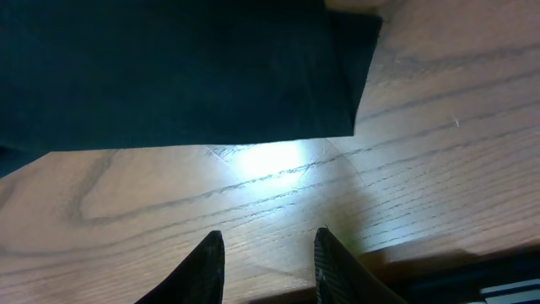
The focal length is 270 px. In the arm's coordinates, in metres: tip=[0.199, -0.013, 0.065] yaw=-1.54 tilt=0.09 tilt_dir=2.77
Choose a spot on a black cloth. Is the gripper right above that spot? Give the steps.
Black cloth: pixel (132, 73)
Where the gripper would land: (272, 144)
Gap right in the image: about -0.076 m
Gap up in the image: about 0.041 m
Image right, in the arm's axes = (cos(yaw), sin(yaw)) = (cos(-1.54), sin(-1.54)) = (0.031, -1.000)
Image up, in the arm's axes = (-sin(yaw), cos(yaw)) = (1.000, 0.031)
Move = gap right * image right + gap up * image up = -0.076 * (0.031, -1.000) + 0.041 * (1.000, 0.031) = (0.039, 0.077) m
Goal = tip + move = (0.199, -0.013) + (0.039, 0.077) = (0.238, 0.064) m
Length of the move = sqrt(0.039^2 + 0.077^2) = 0.086 m
Lined up (within 0.02 m)? 0.086 >= 0.02, so no
